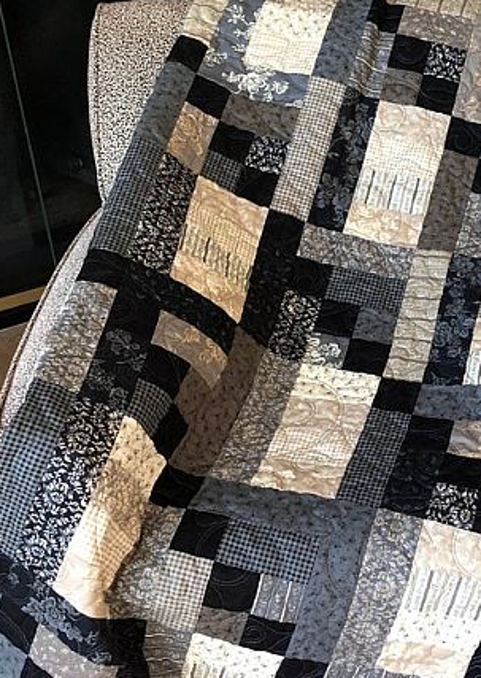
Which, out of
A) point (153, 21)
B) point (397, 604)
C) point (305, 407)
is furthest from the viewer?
point (153, 21)

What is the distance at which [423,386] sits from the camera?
1291mm

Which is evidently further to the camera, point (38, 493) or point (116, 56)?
point (116, 56)

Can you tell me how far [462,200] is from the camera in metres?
1.38

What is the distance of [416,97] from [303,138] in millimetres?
154

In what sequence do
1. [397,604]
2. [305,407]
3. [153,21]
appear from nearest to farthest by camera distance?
1. [397,604]
2. [305,407]
3. [153,21]

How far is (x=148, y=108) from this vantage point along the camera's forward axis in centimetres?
141

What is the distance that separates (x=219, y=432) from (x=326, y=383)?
0.48ft

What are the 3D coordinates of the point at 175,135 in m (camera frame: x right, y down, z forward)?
(-0.08, -0.25, 1.39)

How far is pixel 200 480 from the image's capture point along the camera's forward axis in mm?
1227

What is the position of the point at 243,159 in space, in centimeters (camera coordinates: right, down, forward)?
(0, -23, 141)

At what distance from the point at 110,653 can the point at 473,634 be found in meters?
0.37

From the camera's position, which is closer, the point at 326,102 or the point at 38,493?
the point at 38,493

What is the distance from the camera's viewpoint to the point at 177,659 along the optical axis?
45.7 inches

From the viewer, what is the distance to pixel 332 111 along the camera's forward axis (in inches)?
55.6

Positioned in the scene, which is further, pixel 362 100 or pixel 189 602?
pixel 362 100

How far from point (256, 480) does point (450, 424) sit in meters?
0.23

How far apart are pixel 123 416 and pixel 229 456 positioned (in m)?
0.15

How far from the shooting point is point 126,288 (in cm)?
127

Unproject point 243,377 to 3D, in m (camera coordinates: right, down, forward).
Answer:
(0.00, 0.05, 1.34)

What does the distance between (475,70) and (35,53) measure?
1.01 meters

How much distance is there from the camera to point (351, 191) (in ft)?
4.62

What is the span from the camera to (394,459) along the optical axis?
47.4 inches
